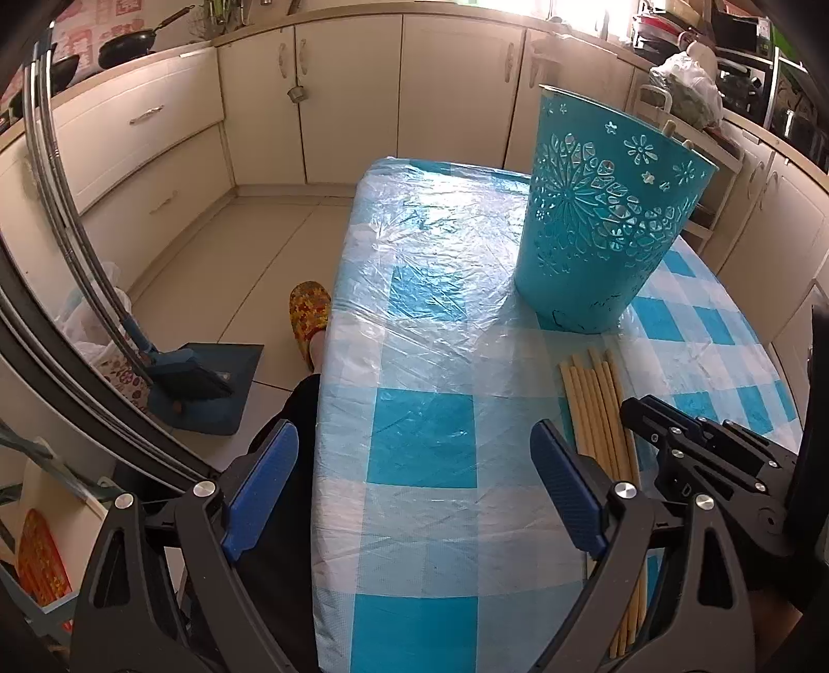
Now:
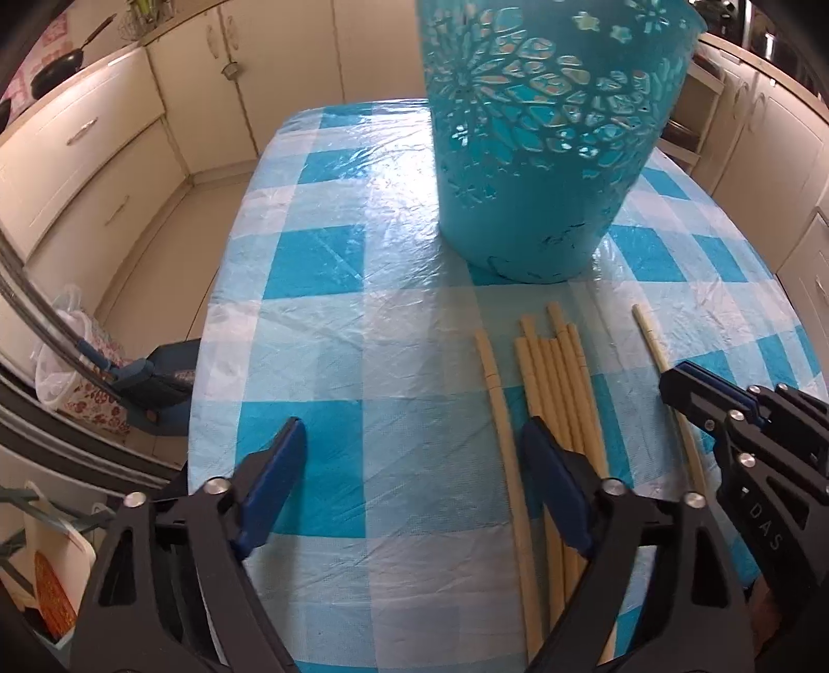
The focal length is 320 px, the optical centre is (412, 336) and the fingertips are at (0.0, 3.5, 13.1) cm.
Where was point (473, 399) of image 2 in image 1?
[546, 402]
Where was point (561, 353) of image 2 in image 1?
[598, 383]
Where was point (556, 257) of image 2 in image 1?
[597, 316]
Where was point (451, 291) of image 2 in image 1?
[526, 331]
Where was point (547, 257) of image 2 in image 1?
[592, 315]
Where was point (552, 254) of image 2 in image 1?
[595, 314]
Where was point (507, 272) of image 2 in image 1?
[563, 322]
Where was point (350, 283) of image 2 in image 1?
[456, 314]
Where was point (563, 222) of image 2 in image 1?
[607, 293]
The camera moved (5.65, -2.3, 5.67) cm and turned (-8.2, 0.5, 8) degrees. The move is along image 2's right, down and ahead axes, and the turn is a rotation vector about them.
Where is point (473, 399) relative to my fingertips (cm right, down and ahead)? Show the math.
Same point in image 1: (546, 402)
Lens distortion: too large to triangulate
Depth ~ 12.7 cm
Right of the camera = (x - centre x) * depth / focal length = (473 - 412) * 12.7 / 320 = 2.4 cm
Down from the camera = (y - centre y) * depth / focal length = (399 - 336) * 12.7 / 320 = 2.5 cm
From the fingertips = (right, down, depth) - fingertips = (2.4, 2.5, 12.7) - (0.0, 3.5, 13.1) = (2.4, -1.0, -0.4) cm
Would the fingertips close on that exact spot? maybe
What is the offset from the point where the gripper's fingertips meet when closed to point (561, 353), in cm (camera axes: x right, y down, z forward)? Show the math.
Same point in image 1: (598, 383)
Lens distortion: too large to triangulate
Depth ~ 13.5 cm
Right of the camera ~ 6.8 cm
Down from the camera ~ 0.8 cm
From the fingertips = (right, down, depth) - fingertips = (6.8, 0.8, 13.5) - (0.0, 3.5, 13.1) = (6.8, -2.7, 0.4) cm
Would the fingertips close on that exact spot? no
